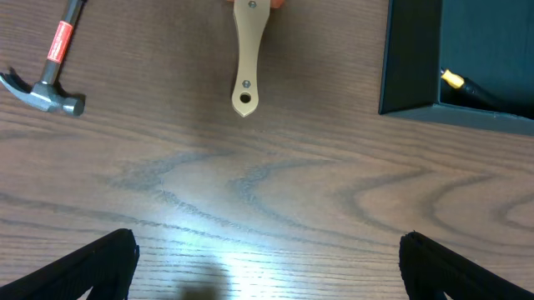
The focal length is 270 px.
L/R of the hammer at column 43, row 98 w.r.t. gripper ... left
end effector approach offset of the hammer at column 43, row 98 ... 0.152 m
